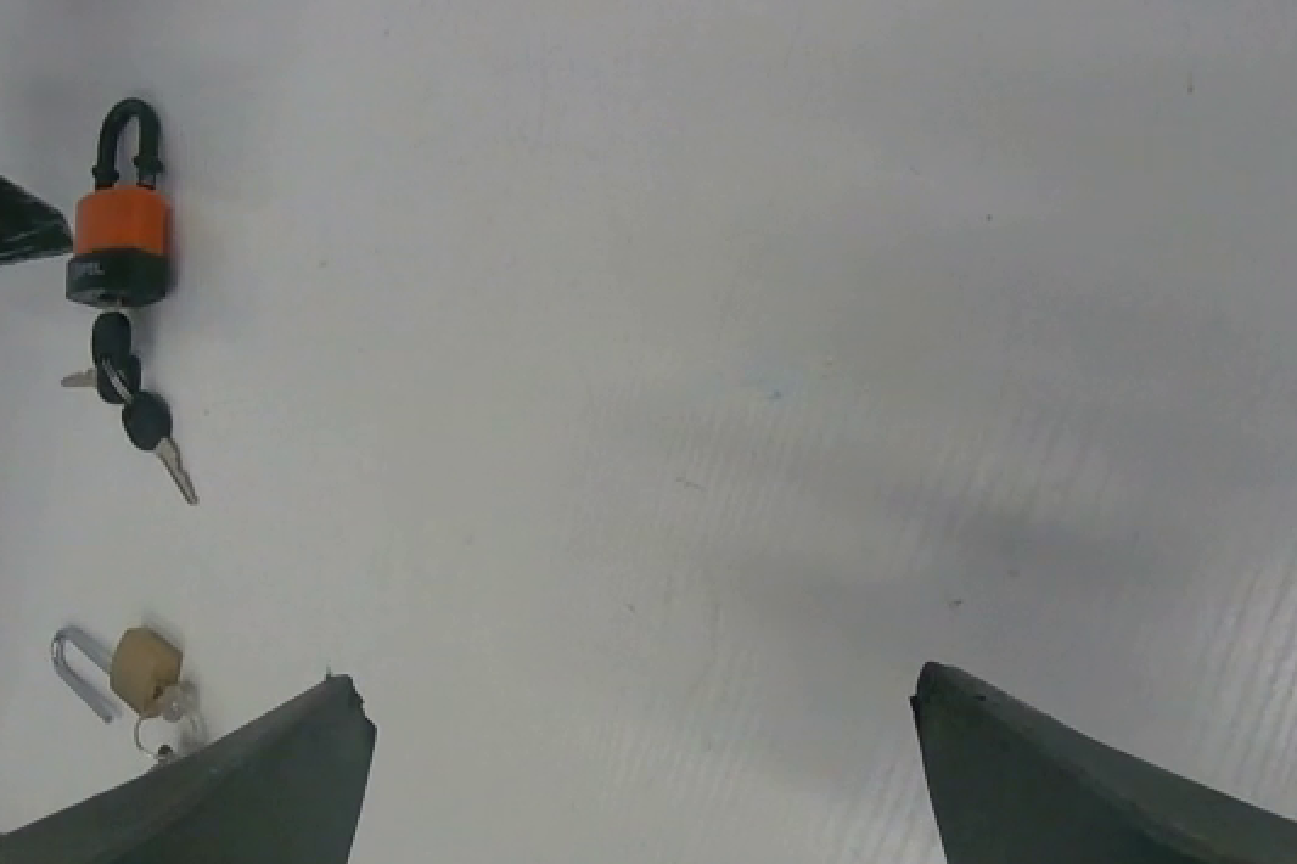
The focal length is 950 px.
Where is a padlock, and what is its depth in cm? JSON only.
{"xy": [120, 266], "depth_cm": 36.6}
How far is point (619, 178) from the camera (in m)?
0.29
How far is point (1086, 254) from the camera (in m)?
0.23
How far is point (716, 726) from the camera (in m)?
0.29
